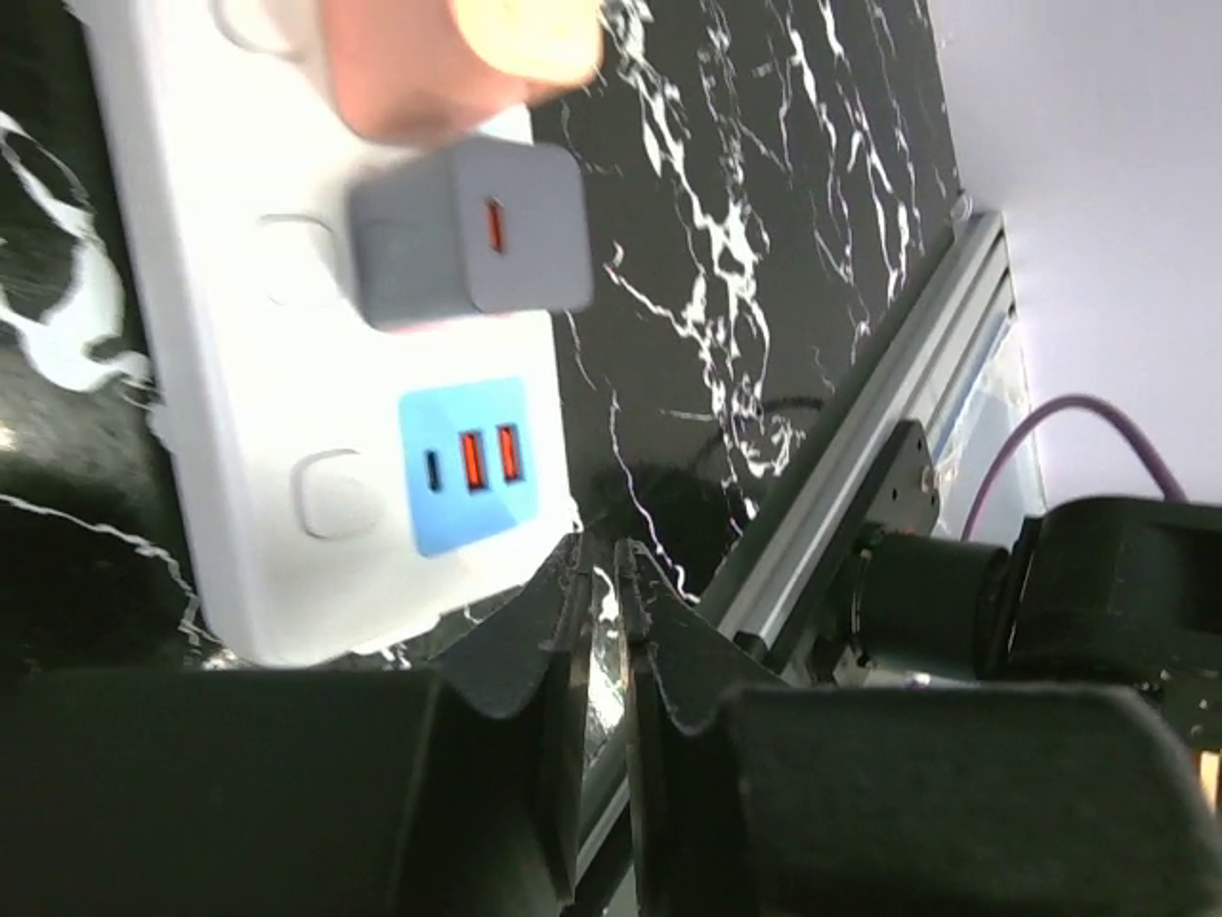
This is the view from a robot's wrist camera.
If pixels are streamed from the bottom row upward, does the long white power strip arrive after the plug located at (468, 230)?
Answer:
No.
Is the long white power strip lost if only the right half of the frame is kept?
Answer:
Yes.
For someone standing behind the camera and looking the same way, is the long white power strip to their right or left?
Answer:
Left.
